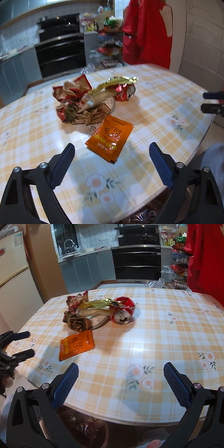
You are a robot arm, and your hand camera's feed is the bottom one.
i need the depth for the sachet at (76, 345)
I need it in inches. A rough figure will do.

12 in

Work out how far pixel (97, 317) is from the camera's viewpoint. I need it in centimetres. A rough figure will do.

34 cm

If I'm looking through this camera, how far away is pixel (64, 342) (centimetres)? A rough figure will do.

31 cm

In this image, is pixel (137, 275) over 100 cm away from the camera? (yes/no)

yes

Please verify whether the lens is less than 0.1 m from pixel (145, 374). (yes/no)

no

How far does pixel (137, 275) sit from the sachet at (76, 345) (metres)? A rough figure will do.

1.97 m

